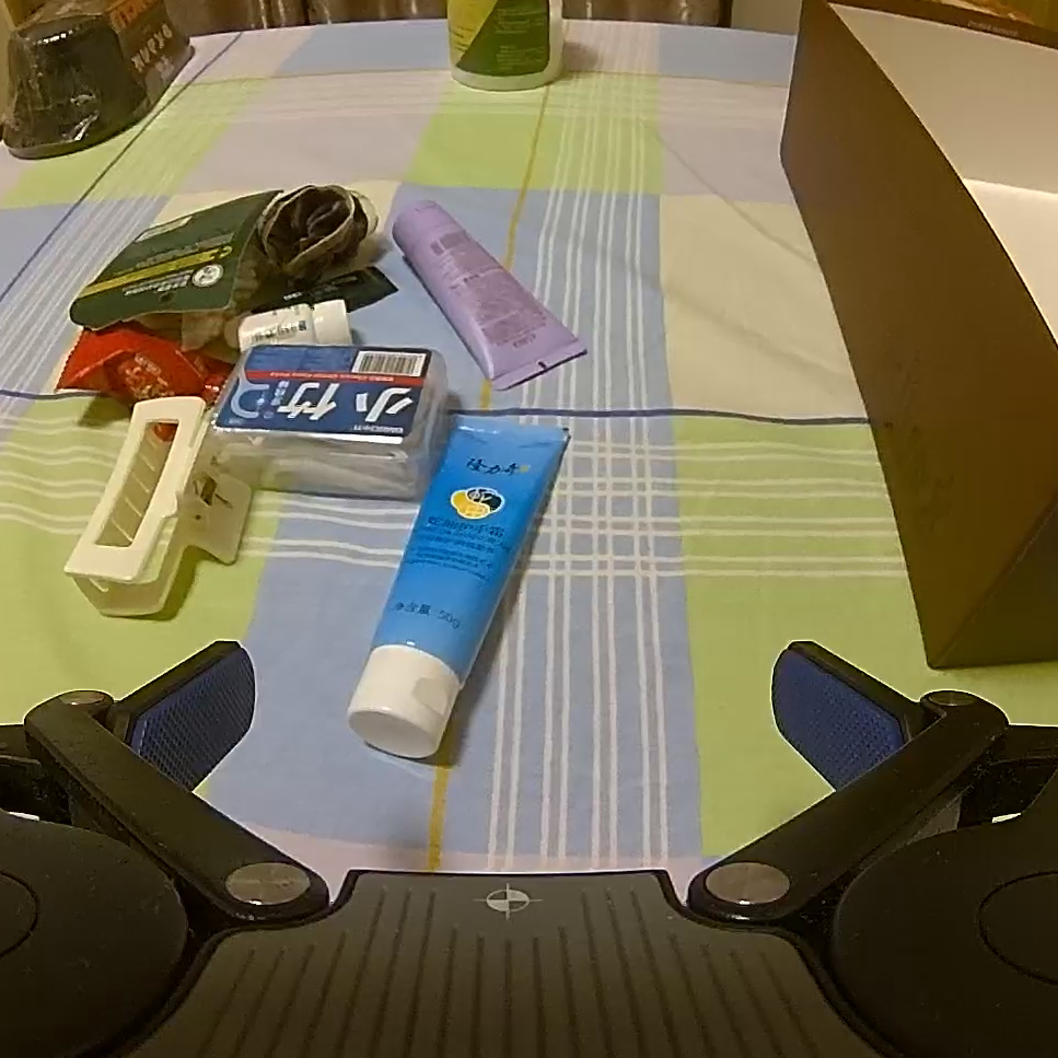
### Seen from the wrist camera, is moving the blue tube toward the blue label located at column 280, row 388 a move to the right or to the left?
left

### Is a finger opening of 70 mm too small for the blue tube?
no

